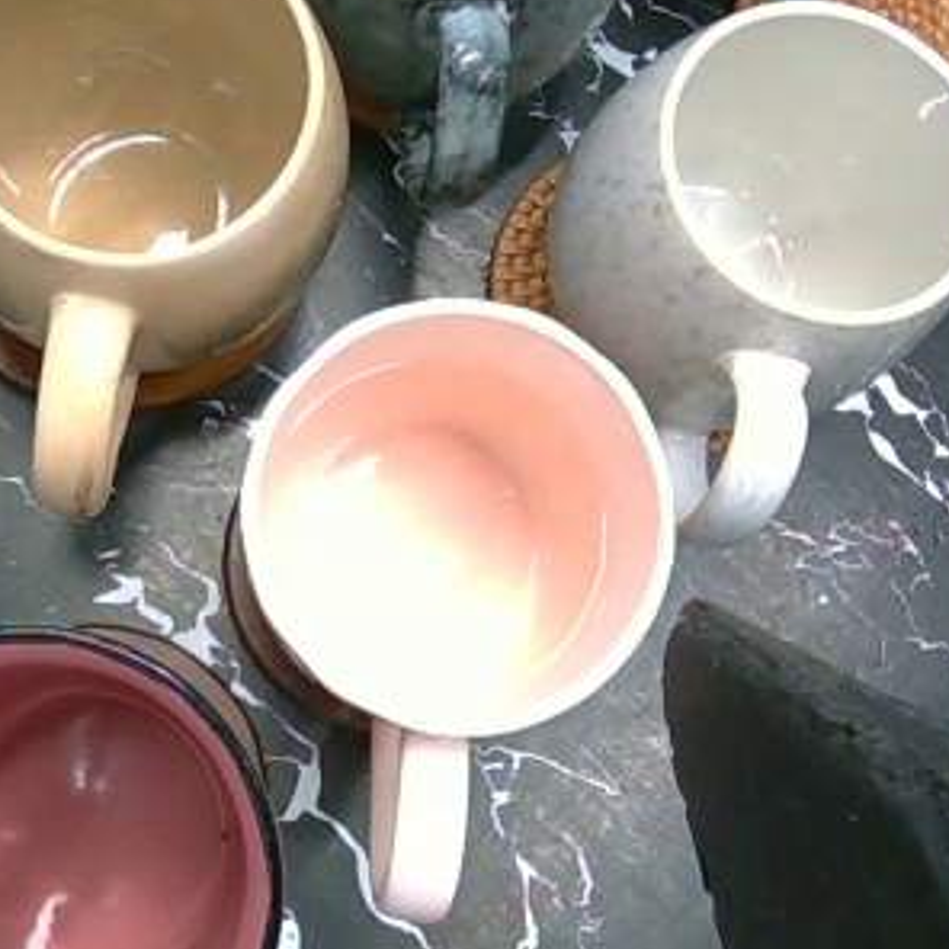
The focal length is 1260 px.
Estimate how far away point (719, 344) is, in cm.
27.9
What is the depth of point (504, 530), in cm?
33.3
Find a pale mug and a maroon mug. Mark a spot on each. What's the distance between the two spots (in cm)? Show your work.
Pale mug: pixel (777, 203), depth ≈ 33.3 cm
Maroon mug: pixel (72, 924), depth ≈ 31.4 cm
Offset in the image plane ≈ 26.0 cm
Depth offset = 33.3 - 31.4 = 1.9 cm
Straight-line distance = √(offset in the image plane² + depth offset²) = √(26.0² + 1.9²) = 26.1 cm
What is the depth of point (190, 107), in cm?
32.3
